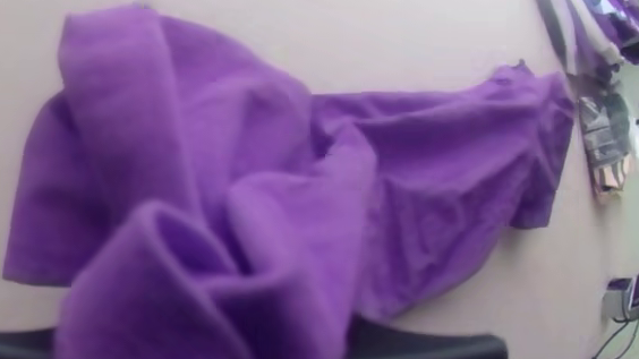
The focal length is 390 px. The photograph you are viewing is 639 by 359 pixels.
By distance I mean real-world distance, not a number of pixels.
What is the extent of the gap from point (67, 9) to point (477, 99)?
295mm

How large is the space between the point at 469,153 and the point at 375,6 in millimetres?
158

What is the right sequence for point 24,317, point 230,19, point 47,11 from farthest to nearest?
1. point 230,19
2. point 47,11
3. point 24,317

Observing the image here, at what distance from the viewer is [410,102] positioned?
0.856ft

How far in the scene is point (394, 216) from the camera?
232 millimetres

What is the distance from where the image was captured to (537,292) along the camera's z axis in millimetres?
424

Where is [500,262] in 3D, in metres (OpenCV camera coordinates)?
(0.195, 0.084, 0.377)

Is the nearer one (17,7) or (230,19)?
(17,7)

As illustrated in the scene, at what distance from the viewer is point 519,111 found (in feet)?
0.956

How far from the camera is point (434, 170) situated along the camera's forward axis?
253mm

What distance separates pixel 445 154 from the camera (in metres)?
0.261

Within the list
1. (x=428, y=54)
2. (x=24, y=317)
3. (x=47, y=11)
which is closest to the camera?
(x=24, y=317)

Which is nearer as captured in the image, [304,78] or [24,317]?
[24,317]

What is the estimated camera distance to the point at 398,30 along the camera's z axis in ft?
1.112

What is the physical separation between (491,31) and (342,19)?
0.249 m

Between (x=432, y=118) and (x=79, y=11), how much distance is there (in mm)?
239

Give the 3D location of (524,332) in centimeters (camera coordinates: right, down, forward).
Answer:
(25.7, 17.7, 40.1)

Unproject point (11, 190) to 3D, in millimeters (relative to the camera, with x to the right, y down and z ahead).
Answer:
(-165, 7, 164)

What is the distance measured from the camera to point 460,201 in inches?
9.85

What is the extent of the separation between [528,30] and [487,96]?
0.340 m

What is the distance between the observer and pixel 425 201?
0.240m

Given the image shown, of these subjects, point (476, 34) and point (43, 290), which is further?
point (476, 34)

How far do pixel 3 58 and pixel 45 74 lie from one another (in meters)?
0.031
